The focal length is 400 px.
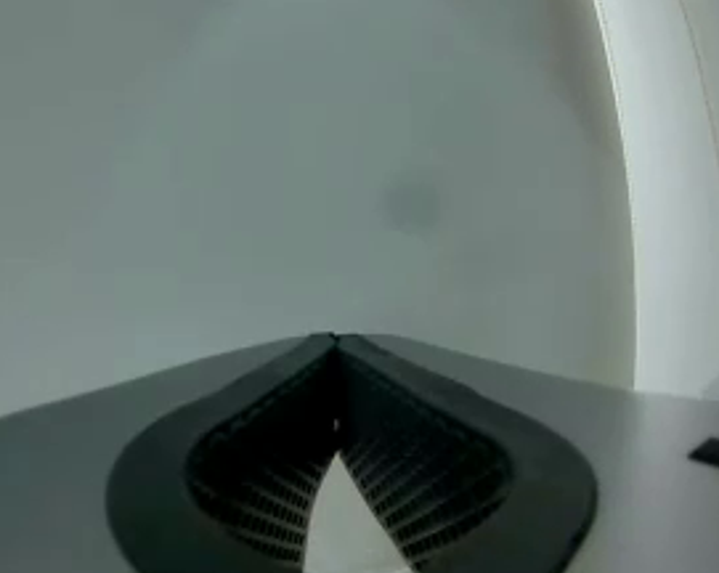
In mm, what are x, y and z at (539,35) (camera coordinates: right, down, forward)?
(163, -204, 283)

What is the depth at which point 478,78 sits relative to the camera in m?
0.279

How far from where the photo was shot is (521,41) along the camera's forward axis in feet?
0.916

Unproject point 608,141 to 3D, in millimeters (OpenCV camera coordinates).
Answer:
(254, -128, 352)

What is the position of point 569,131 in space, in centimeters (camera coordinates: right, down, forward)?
(19.7, -13.1, 32.8)

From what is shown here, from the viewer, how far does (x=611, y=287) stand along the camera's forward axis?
41.2 cm

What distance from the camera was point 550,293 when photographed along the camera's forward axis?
0.376 metres

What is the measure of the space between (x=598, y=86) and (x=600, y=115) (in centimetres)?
2.9

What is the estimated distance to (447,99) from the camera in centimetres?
27.6

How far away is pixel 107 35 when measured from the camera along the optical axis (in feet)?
0.588

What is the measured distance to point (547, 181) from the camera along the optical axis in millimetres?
336

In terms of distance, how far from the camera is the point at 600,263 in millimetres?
395

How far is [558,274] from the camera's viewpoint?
0.374m
